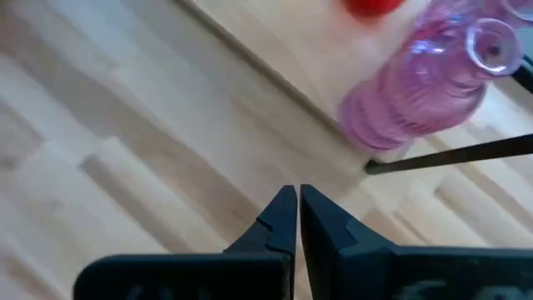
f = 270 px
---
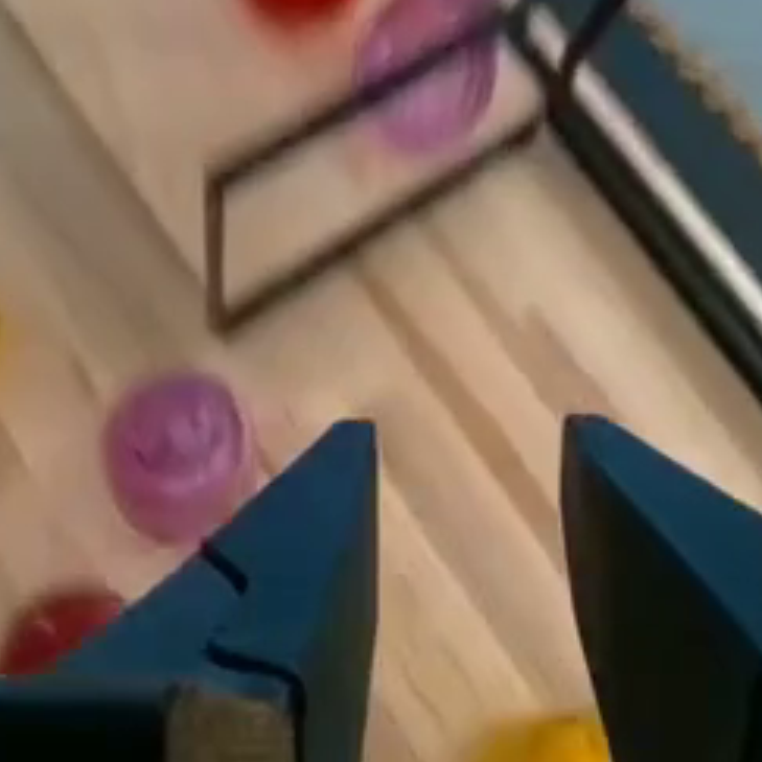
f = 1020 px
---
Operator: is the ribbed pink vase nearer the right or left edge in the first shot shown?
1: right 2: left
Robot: 1
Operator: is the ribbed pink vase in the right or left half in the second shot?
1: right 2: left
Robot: 2
